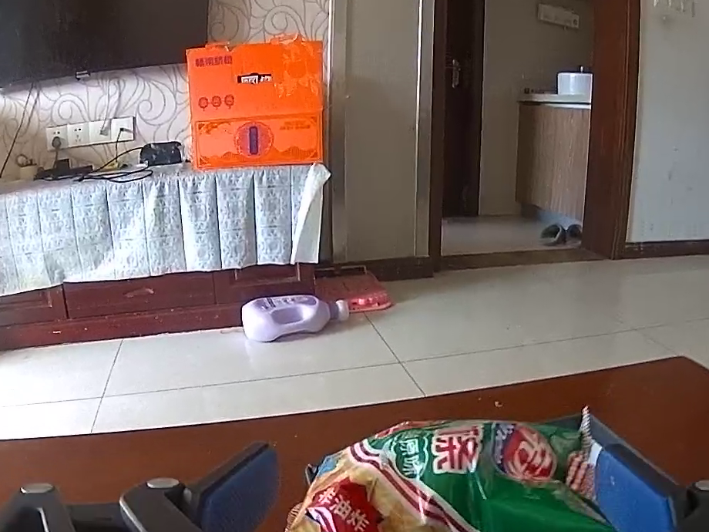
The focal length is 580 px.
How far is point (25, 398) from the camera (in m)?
1.278
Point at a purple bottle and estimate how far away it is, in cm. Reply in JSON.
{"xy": [270, 319], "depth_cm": 167.3}
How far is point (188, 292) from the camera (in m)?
1.719
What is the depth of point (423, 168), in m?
2.270
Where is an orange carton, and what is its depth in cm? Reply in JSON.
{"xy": [257, 96], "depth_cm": 157.4}
